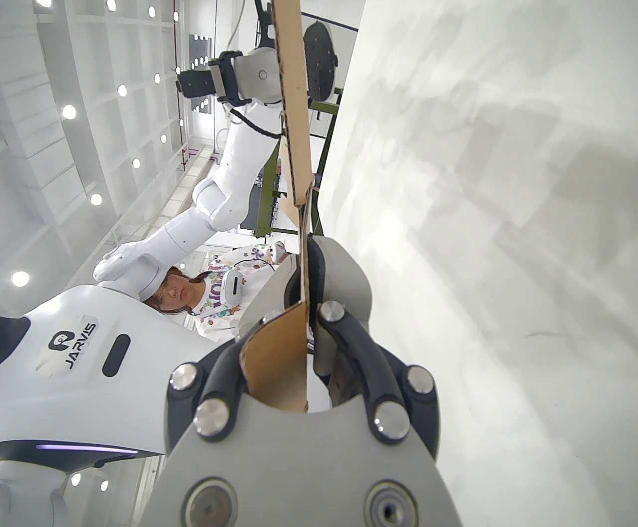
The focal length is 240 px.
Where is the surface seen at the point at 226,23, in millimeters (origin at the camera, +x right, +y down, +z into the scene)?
(-1802, -4520, 4560)

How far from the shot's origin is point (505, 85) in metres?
0.180

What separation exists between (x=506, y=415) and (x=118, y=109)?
614.2 cm

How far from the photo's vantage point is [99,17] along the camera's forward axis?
10.538 feet

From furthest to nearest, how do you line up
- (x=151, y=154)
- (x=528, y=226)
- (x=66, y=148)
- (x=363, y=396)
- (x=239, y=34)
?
(x=151, y=154)
(x=239, y=34)
(x=66, y=148)
(x=528, y=226)
(x=363, y=396)

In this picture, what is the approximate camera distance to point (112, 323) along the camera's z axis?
374 millimetres

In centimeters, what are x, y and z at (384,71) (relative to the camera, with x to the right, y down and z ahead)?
(11.6, -29.1, 38.4)

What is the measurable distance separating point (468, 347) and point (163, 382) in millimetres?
453

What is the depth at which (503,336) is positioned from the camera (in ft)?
0.559

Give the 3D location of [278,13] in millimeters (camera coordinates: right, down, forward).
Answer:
(-11, -71, 69)

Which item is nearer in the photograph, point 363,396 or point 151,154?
point 363,396

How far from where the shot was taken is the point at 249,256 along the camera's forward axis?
1.131 meters

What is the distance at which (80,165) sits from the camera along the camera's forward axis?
391.2 cm

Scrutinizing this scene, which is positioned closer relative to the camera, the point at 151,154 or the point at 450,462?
the point at 450,462

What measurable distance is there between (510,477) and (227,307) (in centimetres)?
95.7

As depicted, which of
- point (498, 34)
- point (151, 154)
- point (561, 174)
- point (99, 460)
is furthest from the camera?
point (151, 154)

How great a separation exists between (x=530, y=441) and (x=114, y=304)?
1.874ft

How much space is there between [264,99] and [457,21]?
22.0 cm

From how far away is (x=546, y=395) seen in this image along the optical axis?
0.446 ft

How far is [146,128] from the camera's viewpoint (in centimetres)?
499.2

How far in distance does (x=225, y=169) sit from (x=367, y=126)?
0.917 feet

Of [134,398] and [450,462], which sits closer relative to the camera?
[450,462]

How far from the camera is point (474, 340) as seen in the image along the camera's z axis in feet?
0.642
